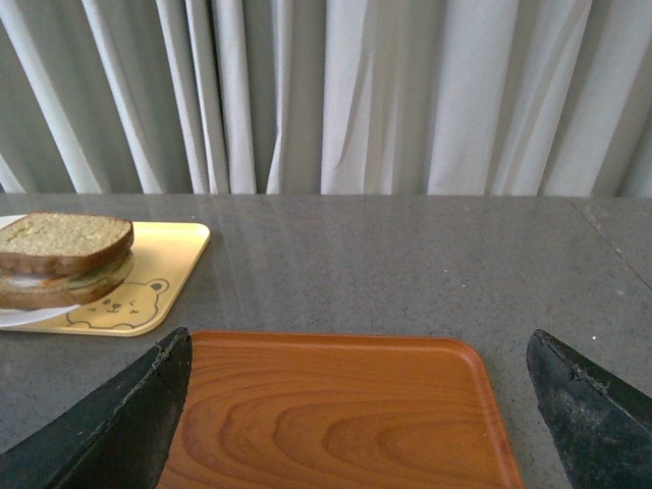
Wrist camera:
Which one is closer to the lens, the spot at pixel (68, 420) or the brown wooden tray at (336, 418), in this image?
The spot at pixel (68, 420), by the look of it.
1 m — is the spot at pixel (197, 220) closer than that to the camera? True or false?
True
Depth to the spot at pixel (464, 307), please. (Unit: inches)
18.0 in or so.
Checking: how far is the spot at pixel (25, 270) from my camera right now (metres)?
The spot at pixel (25, 270) sits about 0.419 m away.
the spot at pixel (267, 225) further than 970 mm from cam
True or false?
False
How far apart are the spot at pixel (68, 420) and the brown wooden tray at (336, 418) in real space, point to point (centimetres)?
Just about 30.2 cm.
